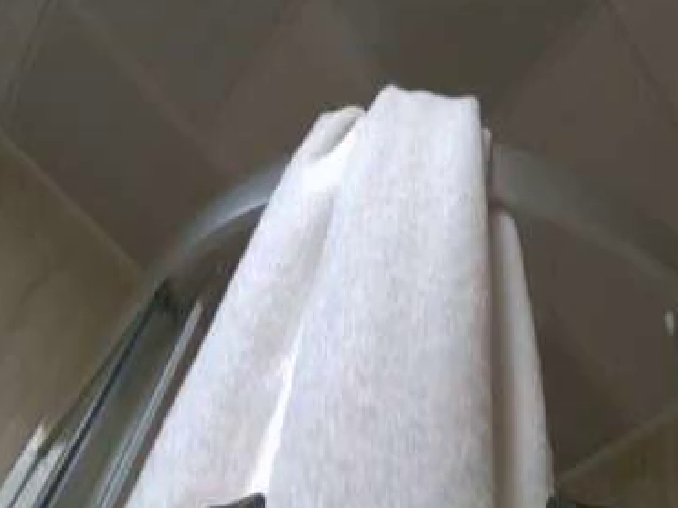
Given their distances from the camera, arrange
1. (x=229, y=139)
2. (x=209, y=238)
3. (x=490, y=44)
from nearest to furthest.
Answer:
(x=209, y=238) < (x=490, y=44) < (x=229, y=139)

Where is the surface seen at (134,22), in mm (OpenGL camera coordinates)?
(-319, 272, -994)

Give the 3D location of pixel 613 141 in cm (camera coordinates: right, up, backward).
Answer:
(43.7, 13.3, -93.1)

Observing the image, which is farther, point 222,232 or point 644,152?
point 644,152

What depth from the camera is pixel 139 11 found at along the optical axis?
38.80 inches

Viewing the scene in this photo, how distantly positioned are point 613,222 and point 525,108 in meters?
0.390

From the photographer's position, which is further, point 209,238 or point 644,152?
point 644,152

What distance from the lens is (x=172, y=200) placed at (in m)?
1.104

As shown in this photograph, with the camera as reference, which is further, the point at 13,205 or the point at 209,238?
the point at 13,205

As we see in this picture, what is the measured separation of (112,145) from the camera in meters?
1.083

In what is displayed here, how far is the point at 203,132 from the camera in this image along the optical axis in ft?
3.423

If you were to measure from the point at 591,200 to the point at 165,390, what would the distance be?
0.439 m

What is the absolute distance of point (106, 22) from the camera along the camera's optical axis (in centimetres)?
100.3

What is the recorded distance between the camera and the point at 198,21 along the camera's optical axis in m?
0.974

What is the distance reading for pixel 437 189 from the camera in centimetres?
42.4

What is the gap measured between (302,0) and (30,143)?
53.9 cm

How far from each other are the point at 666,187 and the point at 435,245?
0.739m

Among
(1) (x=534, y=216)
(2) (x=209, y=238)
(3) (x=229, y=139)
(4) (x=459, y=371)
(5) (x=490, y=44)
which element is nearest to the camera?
(4) (x=459, y=371)

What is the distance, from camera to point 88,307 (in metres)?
1.087

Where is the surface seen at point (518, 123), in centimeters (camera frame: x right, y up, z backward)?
(28.9, 15.6, -95.1)

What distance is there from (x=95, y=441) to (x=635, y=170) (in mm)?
834

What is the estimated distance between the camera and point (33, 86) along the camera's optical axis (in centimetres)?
106.8

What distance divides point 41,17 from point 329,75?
0.473 metres
